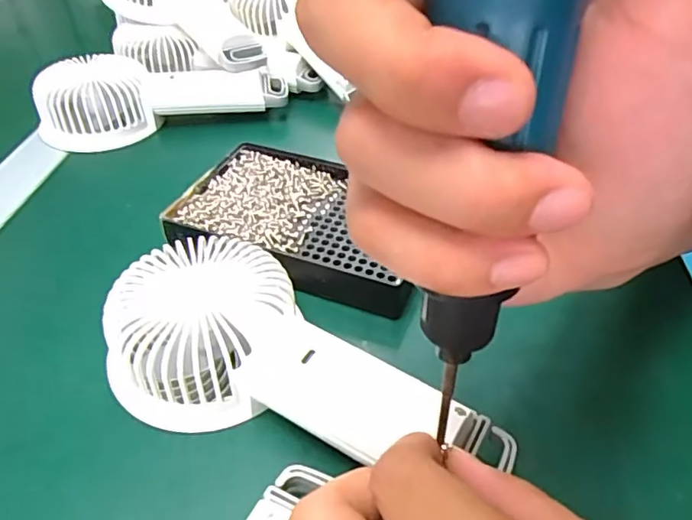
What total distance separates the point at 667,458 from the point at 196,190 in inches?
10.51

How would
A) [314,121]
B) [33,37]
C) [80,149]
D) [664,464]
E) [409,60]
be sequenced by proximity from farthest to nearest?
[33,37], [314,121], [80,149], [664,464], [409,60]

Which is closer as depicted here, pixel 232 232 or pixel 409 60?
pixel 409 60

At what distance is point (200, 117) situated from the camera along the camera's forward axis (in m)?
0.41

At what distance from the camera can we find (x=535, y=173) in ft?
0.35

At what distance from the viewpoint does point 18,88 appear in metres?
1.21

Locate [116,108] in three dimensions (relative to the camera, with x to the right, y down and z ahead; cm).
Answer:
(-16.3, -10.7, 38.4)

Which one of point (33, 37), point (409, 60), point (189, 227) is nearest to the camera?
point (409, 60)

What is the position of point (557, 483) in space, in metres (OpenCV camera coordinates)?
(0.078, 0.083, 0.200)

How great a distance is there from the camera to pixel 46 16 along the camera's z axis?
114.5 centimetres

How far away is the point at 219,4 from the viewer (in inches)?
19.32

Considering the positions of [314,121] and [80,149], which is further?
[314,121]

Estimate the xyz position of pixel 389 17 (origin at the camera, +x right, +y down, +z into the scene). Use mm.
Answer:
(8, -44, 99)

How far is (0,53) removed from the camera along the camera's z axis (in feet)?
3.76

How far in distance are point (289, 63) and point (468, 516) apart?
41.2 cm

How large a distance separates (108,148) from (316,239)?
19.1 cm

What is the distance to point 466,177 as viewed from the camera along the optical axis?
10.6 cm

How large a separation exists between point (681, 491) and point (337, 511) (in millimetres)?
151

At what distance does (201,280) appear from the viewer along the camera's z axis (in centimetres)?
23.5

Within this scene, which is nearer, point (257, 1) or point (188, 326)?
point (188, 326)

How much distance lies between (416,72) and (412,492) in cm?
9.4

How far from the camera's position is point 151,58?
1.442 ft

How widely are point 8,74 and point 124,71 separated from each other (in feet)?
3.32
